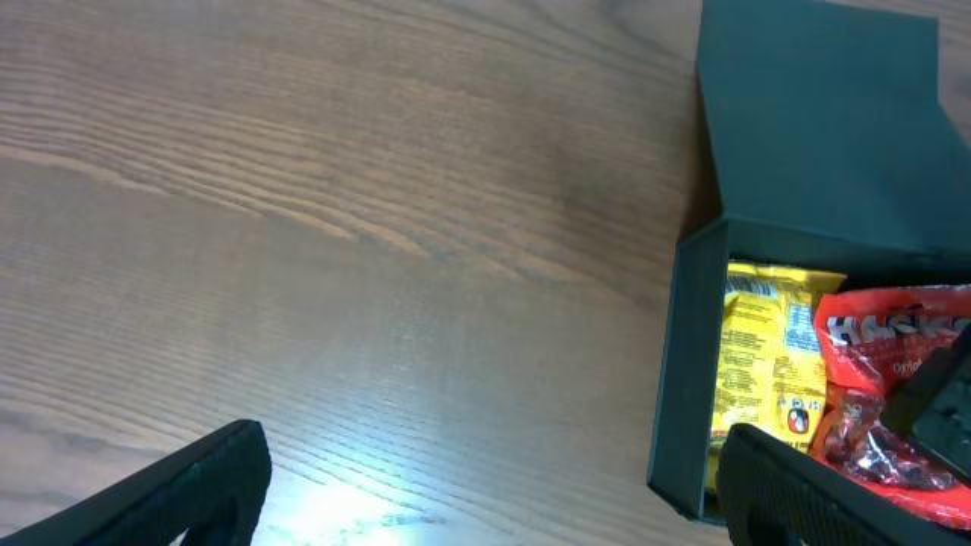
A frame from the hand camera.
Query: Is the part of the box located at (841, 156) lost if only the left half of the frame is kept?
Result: yes
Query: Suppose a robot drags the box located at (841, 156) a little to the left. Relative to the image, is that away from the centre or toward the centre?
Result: toward the centre
